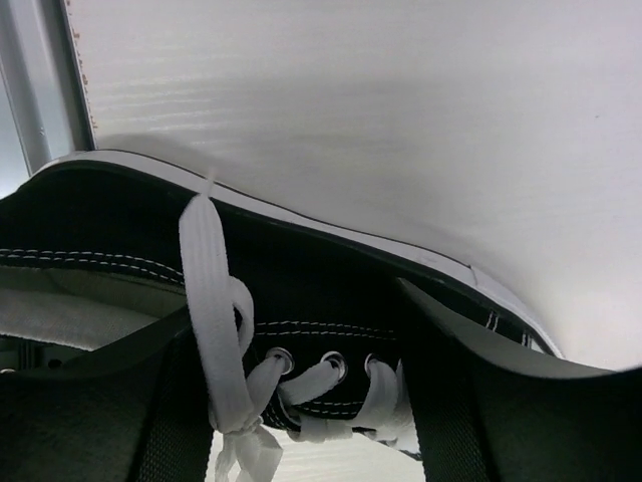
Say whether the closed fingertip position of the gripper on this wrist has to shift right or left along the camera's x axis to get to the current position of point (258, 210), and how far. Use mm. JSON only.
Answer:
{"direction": "left", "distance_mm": 23}

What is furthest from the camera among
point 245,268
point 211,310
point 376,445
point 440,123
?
point 376,445

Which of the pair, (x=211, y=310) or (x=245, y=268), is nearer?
(x=211, y=310)

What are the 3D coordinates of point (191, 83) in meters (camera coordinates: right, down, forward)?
(-0.053, -0.064, 0.157)

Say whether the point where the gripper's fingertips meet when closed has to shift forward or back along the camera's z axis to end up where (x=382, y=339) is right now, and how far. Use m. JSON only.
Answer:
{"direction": "back", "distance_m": 0.024}

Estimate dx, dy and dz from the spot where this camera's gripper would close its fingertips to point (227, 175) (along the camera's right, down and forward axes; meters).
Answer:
(-0.037, -0.047, 0.019)

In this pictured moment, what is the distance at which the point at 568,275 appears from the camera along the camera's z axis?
19.6cm

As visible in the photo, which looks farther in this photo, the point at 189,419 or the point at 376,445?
the point at 376,445

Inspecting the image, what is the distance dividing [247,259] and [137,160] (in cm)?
6.5

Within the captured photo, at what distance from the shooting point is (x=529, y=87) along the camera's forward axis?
16.9 cm

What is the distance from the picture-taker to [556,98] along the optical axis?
172 mm

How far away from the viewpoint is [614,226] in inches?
7.51

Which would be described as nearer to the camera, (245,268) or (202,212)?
(202,212)

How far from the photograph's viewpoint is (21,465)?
0.048 metres

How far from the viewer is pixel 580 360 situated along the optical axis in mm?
211

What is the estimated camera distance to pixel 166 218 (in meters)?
0.120

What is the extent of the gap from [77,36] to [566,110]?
205mm

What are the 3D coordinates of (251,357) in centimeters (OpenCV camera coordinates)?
(-2.0, 3.2, 10.9)

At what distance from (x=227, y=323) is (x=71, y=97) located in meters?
0.127

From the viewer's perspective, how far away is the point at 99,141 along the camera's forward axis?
0.160 meters

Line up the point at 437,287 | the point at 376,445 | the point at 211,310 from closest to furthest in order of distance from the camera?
the point at 211,310, the point at 437,287, the point at 376,445

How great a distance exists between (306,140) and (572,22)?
0.122 metres

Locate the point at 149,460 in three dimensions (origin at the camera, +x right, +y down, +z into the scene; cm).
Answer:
(-3.3, 4.2, 7.6)

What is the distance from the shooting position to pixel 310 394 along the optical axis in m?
0.106

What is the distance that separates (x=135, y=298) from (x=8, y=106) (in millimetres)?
98

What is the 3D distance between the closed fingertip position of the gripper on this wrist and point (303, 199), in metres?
0.045

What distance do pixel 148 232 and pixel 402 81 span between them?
117 millimetres
